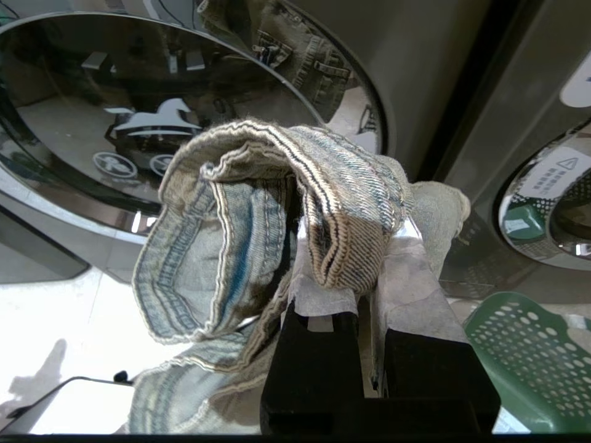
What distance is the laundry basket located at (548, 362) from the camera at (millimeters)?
About 767mm

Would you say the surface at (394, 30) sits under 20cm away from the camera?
No

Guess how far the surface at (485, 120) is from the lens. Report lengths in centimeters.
About 43.5cm

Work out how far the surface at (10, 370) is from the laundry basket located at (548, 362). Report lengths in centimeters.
About 119.5cm

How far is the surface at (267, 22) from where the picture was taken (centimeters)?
About 33.1cm

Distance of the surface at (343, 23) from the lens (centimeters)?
About 32.6cm

